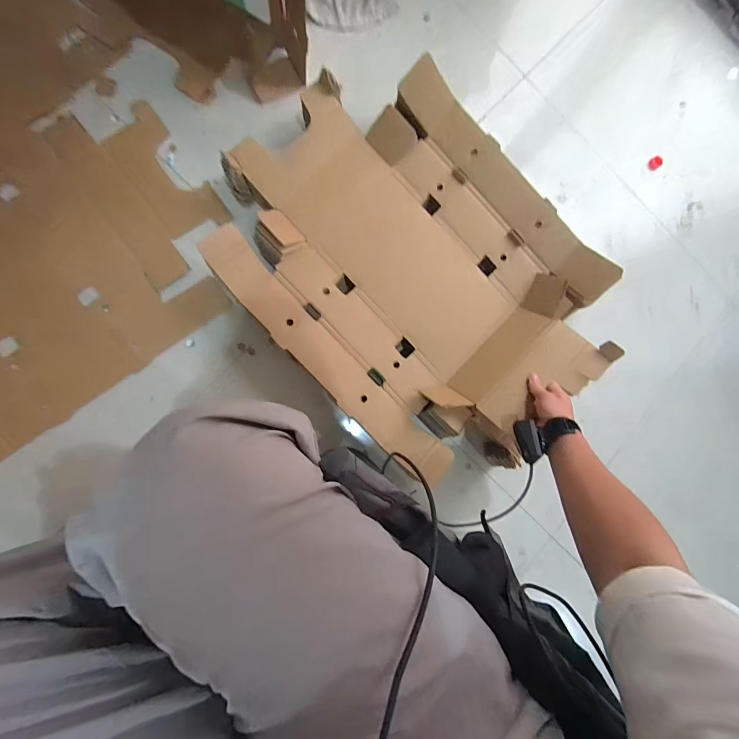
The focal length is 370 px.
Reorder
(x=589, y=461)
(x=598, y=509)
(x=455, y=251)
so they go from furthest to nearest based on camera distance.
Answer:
(x=455, y=251)
(x=589, y=461)
(x=598, y=509)

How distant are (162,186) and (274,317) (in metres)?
0.409

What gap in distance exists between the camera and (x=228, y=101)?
0.829 metres

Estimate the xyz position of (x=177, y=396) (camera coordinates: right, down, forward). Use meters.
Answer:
(-0.399, 0.056, 0.769)

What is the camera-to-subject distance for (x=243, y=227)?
818mm

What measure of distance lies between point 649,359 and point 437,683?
1280 mm

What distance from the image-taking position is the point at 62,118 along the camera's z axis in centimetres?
77.0

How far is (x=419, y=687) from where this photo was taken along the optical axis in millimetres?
278

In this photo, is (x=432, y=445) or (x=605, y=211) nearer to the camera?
(x=432, y=445)

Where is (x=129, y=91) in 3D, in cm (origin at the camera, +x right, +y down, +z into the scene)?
(-51.6, -59.9, 79.7)

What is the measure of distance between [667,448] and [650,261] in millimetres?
815

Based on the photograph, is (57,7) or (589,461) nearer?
(589,461)

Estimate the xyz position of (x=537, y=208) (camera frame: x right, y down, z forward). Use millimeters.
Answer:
(354, -339, 780)

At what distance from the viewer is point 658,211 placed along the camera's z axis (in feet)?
3.526

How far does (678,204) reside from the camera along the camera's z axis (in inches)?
40.27

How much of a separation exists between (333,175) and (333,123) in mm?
96

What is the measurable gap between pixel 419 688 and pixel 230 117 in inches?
40.85

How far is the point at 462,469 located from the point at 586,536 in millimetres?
376

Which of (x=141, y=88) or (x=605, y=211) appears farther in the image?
(x=605, y=211)

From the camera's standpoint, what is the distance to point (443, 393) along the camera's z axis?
2.355 ft

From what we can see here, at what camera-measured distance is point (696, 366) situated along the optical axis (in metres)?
1.130

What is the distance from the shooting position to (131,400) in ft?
2.433

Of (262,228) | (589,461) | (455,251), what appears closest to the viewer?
(589,461)
